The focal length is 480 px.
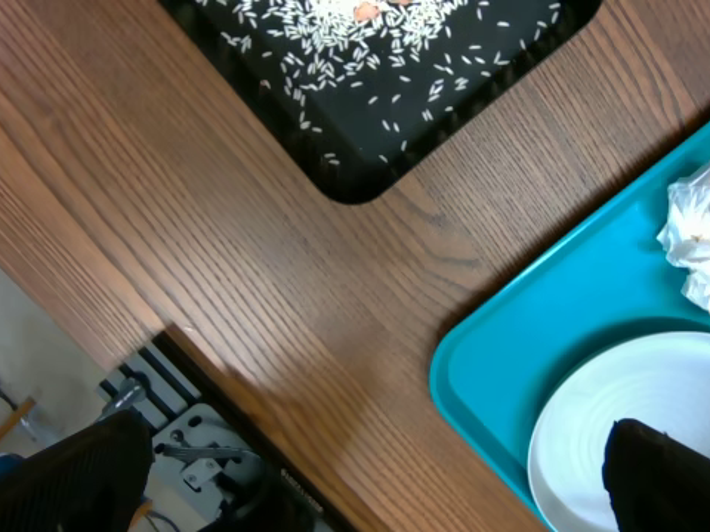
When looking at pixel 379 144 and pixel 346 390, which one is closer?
pixel 379 144

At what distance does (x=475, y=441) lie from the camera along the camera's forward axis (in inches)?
13.07

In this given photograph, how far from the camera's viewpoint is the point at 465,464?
0.356m

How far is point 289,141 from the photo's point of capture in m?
0.302

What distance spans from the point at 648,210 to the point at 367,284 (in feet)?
0.615

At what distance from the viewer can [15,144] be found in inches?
12.66

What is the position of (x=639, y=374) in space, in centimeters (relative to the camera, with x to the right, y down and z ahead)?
(19.8, 7.6, 32.2)

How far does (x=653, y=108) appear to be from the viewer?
0.929ft

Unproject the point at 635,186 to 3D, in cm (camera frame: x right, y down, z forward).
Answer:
(17.1, -4.8, 28.2)

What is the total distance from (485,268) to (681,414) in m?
0.178

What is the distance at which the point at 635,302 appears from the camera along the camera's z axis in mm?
312

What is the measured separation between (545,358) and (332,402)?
0.155m

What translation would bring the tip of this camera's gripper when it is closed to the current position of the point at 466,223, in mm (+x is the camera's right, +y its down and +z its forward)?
(69, -61, 215)

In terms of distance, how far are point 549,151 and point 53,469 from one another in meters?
0.296

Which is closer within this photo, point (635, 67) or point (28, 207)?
point (635, 67)

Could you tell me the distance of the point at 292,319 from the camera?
0.337m

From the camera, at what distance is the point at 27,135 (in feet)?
1.048

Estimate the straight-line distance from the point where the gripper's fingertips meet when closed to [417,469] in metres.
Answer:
0.294

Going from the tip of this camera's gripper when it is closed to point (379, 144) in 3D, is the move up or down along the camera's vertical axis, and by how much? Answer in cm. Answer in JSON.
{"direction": "up", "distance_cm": 11.0}

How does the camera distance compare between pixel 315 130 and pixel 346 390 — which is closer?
pixel 315 130

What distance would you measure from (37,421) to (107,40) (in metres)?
1.369

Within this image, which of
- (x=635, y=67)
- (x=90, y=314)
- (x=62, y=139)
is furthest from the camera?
(x=90, y=314)

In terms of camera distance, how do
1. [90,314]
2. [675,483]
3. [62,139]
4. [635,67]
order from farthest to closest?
[90,314]
[62,139]
[635,67]
[675,483]

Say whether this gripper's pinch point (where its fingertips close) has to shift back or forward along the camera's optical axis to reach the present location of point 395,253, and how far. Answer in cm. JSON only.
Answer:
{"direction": "forward", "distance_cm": 22.5}

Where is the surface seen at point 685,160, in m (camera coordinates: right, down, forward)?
(0.205, -0.066, 0.286)

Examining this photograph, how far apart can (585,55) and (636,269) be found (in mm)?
140

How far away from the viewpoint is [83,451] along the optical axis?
77 millimetres
